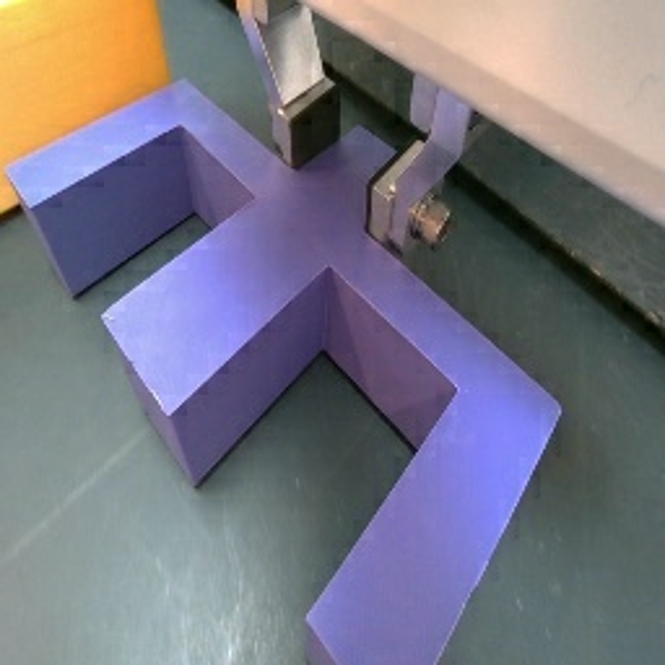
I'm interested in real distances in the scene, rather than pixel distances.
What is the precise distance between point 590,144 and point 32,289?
0.17m

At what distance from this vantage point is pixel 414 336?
10.7cm

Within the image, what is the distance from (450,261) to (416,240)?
1.81 inches

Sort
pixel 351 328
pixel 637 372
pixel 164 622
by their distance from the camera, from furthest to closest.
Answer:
pixel 637 372, pixel 351 328, pixel 164 622

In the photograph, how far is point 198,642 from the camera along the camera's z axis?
9.8 cm

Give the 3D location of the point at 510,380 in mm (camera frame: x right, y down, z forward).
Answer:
(47, 9, 102)

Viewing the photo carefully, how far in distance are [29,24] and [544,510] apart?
20.2cm

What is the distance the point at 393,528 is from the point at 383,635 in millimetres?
15

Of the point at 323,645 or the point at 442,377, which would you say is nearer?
the point at 323,645

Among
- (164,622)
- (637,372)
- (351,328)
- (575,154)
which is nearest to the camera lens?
(575,154)

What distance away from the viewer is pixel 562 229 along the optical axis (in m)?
0.16

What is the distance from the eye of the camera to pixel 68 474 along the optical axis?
0.377 feet

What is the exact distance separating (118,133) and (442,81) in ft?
0.38

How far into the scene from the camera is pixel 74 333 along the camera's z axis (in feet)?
0.45

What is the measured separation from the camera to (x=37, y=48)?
14.0cm

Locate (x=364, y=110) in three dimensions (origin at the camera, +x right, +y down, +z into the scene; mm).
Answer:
(21, -86, 210)

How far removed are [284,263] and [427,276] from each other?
6.7 centimetres

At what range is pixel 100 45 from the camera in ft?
0.50

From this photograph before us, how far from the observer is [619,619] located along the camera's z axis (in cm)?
10.7

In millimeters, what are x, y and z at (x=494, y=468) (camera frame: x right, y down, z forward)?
(38, 23, 91)

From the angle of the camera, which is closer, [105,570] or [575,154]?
[575,154]

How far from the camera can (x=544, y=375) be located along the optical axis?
141mm

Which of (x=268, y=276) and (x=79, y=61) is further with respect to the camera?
(x=79, y=61)
